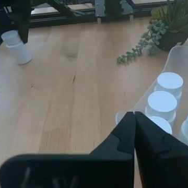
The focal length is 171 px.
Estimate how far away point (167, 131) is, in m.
0.183
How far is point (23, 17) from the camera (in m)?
0.352
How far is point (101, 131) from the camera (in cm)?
27.0
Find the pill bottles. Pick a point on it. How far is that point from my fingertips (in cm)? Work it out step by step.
Where the fingertips would meet: pixel (135, 122), depth ~ 10.9 cm
Pill bottles: pixel (169, 83), depth ~ 23.5 cm
Ahead = object depth - fingertip depth = 23.5 - 10.9 = 12.6 cm
Right of the fingertips ~ 6.1 cm
Down from the fingertips ~ -3.3 cm
Distance = sqrt(ahead**2 + right**2 + down**2) = sqrt(12.6**2 + 6.1**2 + (-3.3)**2) = 14.4 cm
